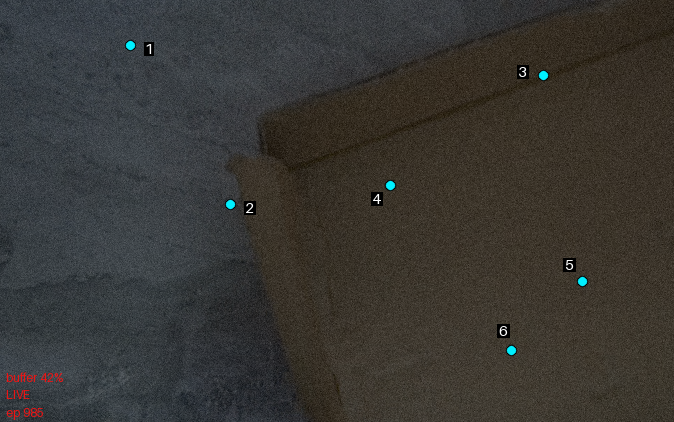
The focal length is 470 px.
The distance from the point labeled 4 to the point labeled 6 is 2.6 in.
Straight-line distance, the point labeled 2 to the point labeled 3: 4.5 in.
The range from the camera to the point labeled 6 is 6.5 in.
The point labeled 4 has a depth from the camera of 6.2 in.
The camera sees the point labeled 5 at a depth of 6.7 in.
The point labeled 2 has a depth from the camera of 5.9 in.
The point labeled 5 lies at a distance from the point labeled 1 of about 6.6 in.
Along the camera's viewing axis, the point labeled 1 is 5.8 in out.
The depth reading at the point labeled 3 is 6.7 in.
